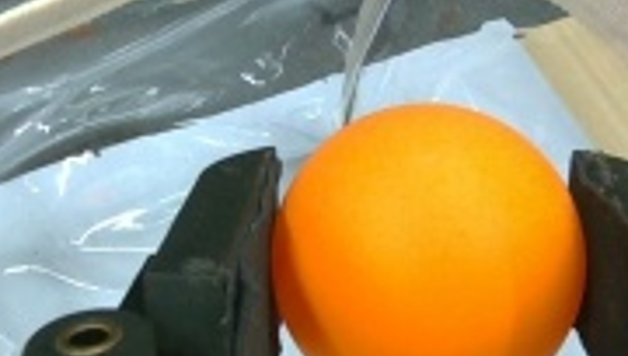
Pixel (88, 123) is at a depth of 31 cm.
The distance between the camera and pixel (81, 8) comes out to 17 cm.
From where the picture was taken, pixel (423, 211) is about 7 cm away.
The range from the camera to pixel (448, 183) is 7 cm.
Out of pixel (242, 109) and pixel (95, 61), closest to the camera is pixel (95, 61).
The camera is separated from pixel (144, 33) by 22 cm.
